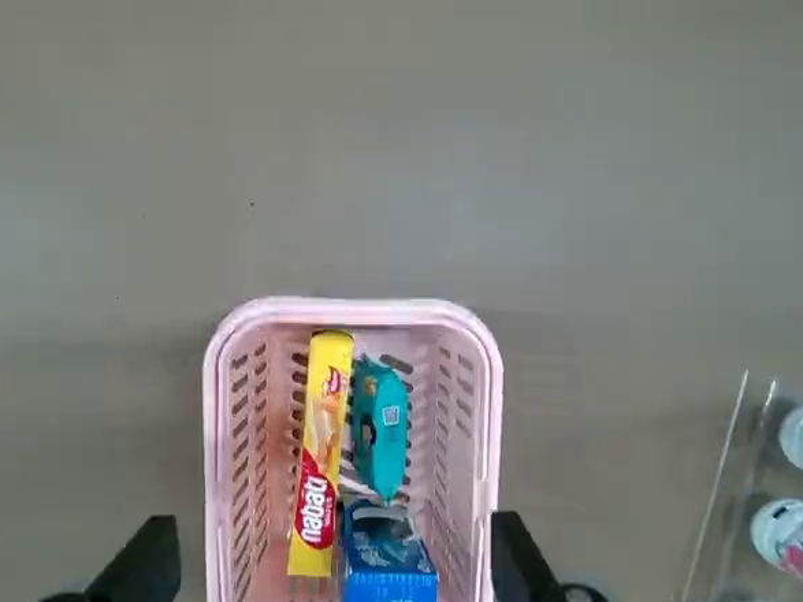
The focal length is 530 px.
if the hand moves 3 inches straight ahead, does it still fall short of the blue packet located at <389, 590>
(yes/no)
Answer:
Yes.
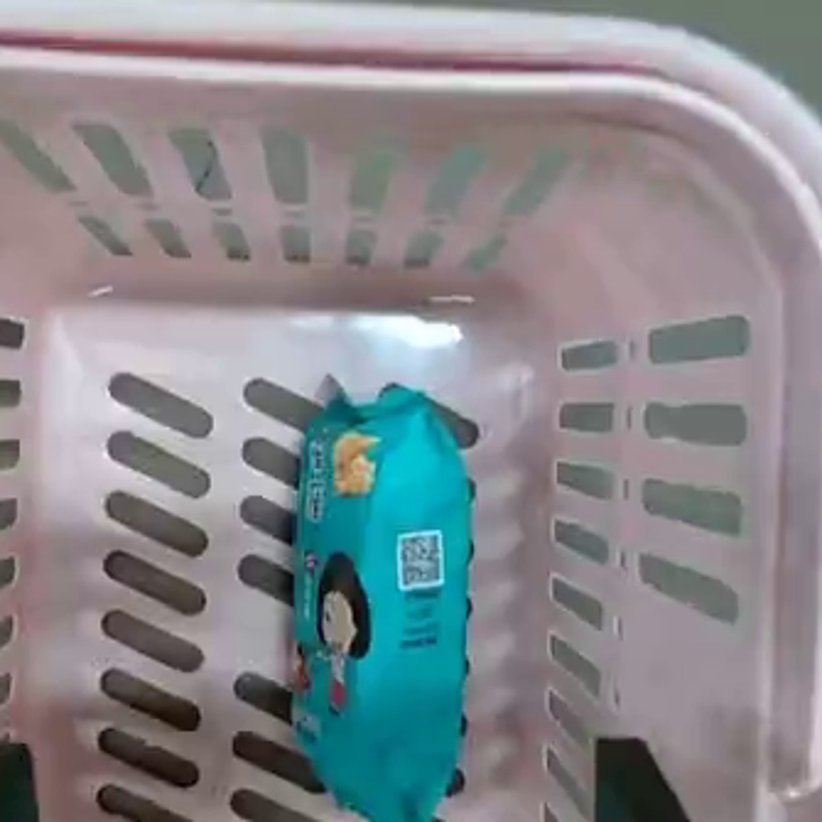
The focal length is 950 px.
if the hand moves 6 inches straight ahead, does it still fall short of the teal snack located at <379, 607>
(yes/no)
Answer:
No.
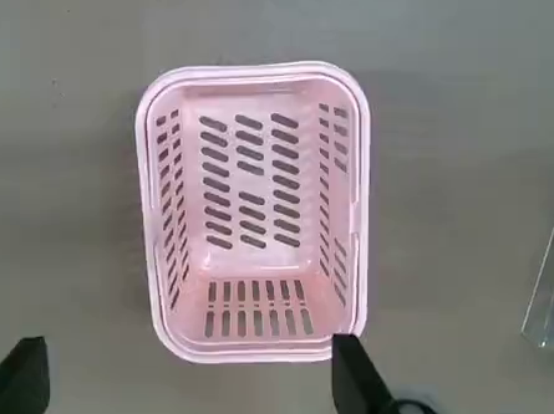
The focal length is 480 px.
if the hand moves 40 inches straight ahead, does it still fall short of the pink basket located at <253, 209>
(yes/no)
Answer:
No.
